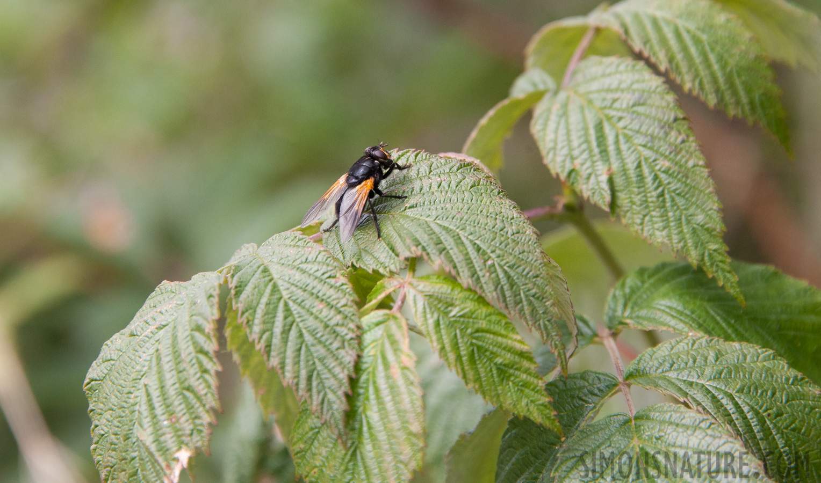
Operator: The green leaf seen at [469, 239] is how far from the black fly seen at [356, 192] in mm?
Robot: ~21 millimetres
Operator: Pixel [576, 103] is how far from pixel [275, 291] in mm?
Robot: ~51 millimetres
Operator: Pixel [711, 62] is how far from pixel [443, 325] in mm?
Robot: ~58 millimetres
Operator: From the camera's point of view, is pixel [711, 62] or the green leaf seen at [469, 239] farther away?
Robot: pixel [711, 62]
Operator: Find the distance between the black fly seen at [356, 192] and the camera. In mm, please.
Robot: ~96 millimetres
